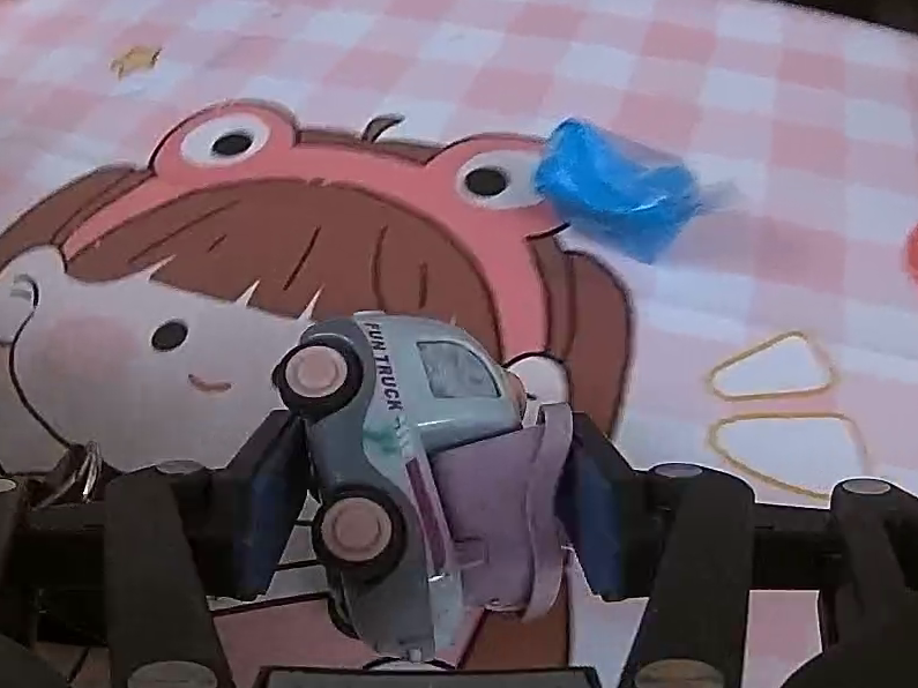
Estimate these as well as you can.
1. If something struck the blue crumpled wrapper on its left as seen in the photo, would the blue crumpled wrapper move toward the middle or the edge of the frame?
The edge
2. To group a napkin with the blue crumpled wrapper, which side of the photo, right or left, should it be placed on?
Right
